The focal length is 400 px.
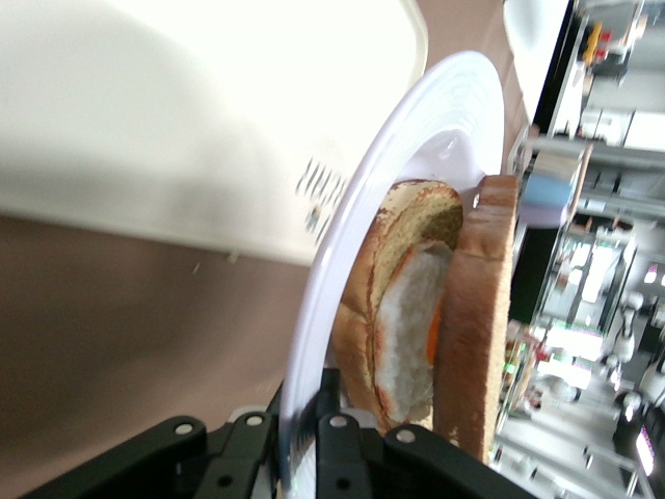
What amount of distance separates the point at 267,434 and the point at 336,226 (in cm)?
6.2

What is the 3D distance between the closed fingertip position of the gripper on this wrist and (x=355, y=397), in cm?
2.7

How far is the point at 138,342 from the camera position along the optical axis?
9.41 inches

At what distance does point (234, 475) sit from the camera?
0.289 ft

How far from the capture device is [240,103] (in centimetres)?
25.3

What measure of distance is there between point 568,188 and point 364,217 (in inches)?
43.17

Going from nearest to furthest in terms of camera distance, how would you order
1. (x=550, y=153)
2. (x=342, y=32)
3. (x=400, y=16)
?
(x=342, y=32) < (x=400, y=16) < (x=550, y=153)

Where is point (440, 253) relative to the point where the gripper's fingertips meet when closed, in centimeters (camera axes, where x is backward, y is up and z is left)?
(-2.3, 6.3, -5.9)

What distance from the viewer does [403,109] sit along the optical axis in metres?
0.134

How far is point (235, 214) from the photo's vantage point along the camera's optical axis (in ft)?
0.902

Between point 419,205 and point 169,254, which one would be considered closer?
point 419,205

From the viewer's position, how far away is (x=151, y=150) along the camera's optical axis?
8.30 inches

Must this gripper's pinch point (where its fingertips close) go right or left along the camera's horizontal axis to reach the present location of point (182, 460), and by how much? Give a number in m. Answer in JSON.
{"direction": "left", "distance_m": 0.030}

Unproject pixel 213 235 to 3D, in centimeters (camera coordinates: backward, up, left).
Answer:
(-26.3, 1.2, 8.0)

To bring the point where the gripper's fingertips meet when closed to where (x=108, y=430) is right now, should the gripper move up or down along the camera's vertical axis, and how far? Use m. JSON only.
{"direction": "down", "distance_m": 0.043}

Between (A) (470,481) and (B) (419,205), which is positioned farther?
(B) (419,205)

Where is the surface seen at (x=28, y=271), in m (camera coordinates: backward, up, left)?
(-0.179, -0.008, 0.138)

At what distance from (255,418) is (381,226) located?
9.1 centimetres

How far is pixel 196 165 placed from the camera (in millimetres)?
238

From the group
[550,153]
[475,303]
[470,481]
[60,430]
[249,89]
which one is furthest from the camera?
[550,153]

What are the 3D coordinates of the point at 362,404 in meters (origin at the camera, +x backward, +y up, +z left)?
(-0.183, -0.069, -0.012)

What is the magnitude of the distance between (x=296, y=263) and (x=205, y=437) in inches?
9.80

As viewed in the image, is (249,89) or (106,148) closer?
(106,148)

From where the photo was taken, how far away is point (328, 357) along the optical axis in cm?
18.3

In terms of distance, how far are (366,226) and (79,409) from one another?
19.8 cm

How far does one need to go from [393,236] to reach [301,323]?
75mm

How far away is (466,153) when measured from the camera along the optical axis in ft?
0.691
